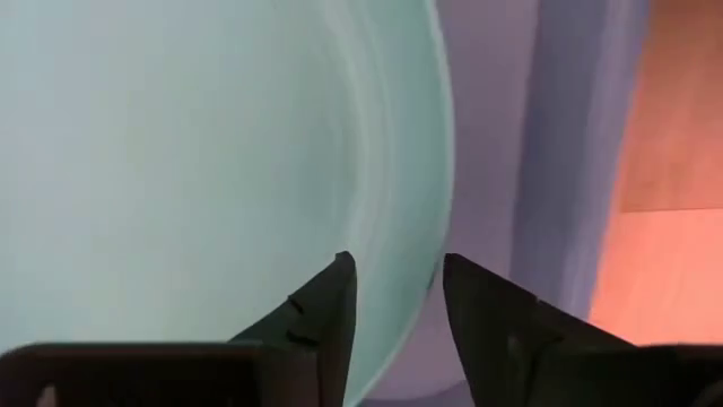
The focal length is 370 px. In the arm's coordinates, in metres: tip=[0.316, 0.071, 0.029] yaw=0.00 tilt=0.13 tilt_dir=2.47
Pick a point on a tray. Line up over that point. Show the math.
Tray: at (497, 112)
Where the gripper would land: (399, 242)
Error right in the picture: about 0.032 m
Error up in the picture: about 0.044 m
Picture right, in the arm's axes = (cos(yaw), sin(yaw)) = (cos(0.00), sin(0.00)) = (1.000, 0.000)
Picture up, in the arm's axes = (-sin(yaw), cos(yaw)) = (0.000, 1.000)
Move = error right * picture right + error up * picture up = 0.032 * (1.000, 0.000) + 0.044 * (0.000, 1.000) = (0.032, 0.044) m
Target = tip + move = (0.316, 0.071) + (0.032, 0.044) = (0.348, 0.115) m
Distance to move = sqrt(0.032^2 + 0.044^2) = 0.054 m
Lined up to begin with (within 0.02 m)? 0.054 >= 0.02, so no
